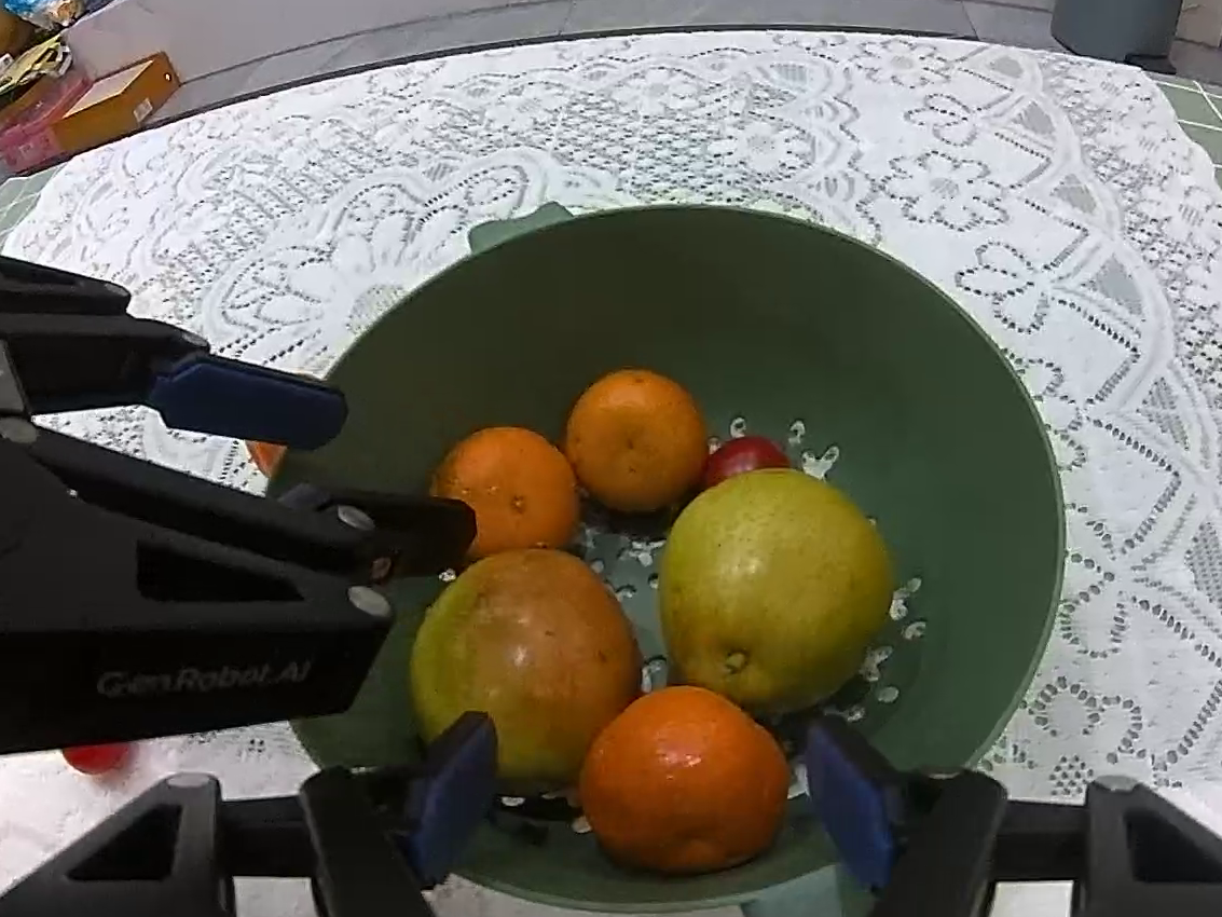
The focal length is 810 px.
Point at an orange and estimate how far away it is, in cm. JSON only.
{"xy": [681, 784], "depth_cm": 16.5}
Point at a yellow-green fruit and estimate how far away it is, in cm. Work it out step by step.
Location: (777, 575)
Endpoints: (666, 542), (875, 636)
Span in pixels = √((875 − 666)² + (636 − 542)²) = 229 px
Real span ≈ 5.8 cm
Distance from the camera = focal length × real span / span in pixels = 810 × 5.8 / 229 = 20.5 cm
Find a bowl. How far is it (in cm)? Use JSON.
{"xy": [801, 337], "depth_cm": 24.5}
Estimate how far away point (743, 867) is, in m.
0.15
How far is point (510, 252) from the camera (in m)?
0.23
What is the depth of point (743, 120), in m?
0.39
